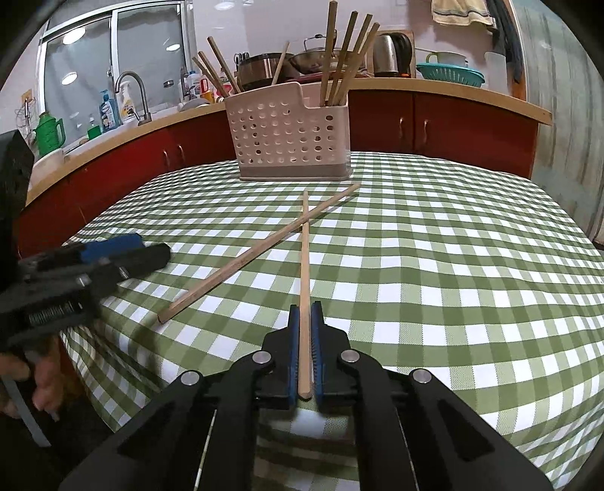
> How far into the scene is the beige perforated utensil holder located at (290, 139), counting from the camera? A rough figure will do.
Around 30 cm.
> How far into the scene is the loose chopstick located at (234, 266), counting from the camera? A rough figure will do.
Around 17 cm.
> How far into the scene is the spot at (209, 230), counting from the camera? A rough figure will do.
Around 24 cm.
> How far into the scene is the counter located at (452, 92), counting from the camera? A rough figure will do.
Around 39 cm.
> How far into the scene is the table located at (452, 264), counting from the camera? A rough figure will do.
Around 15 cm.
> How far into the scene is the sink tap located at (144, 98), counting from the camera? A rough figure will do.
Around 79 cm.
